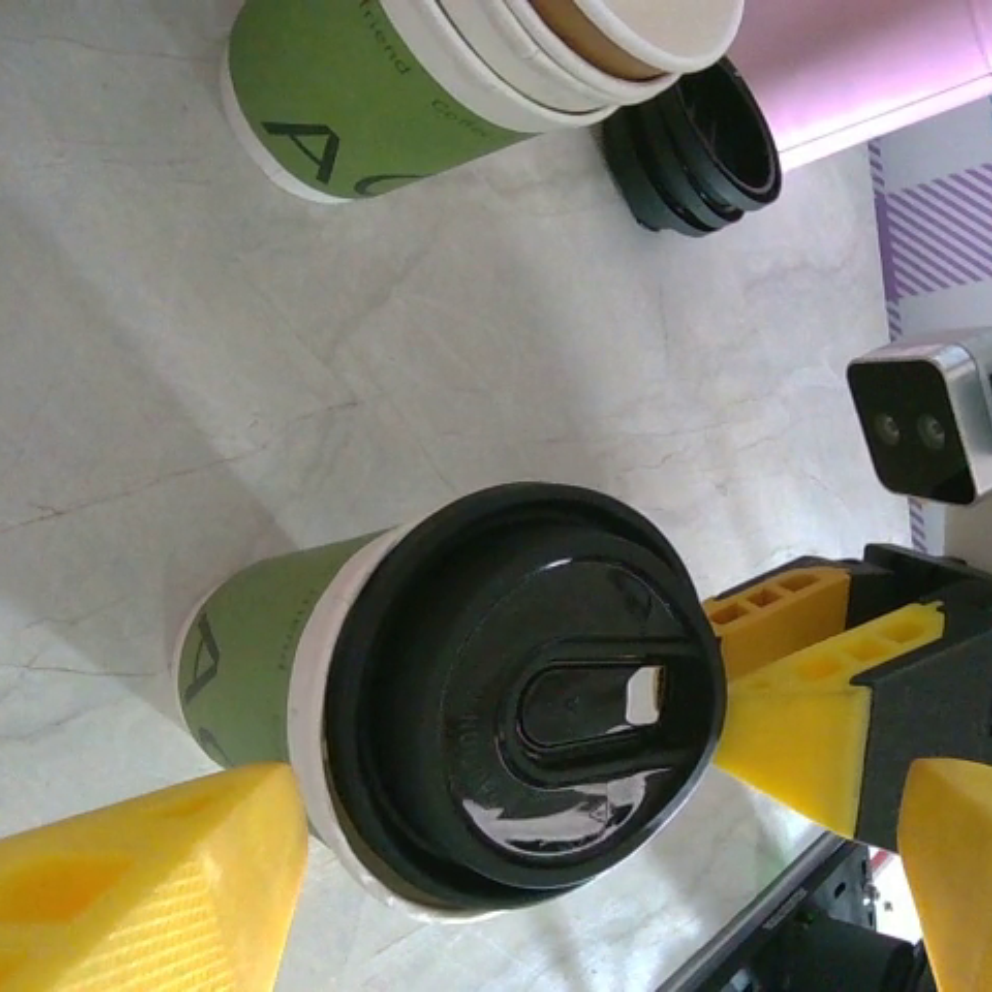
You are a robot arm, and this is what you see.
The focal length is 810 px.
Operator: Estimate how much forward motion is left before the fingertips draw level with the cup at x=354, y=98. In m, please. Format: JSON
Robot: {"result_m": 0.167}
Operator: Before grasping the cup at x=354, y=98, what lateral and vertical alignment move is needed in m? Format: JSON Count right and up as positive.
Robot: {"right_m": -0.063, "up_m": 0.074}
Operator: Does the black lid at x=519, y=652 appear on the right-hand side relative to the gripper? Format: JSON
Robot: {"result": false}
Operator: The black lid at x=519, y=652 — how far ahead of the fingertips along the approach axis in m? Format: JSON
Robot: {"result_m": 0.050}
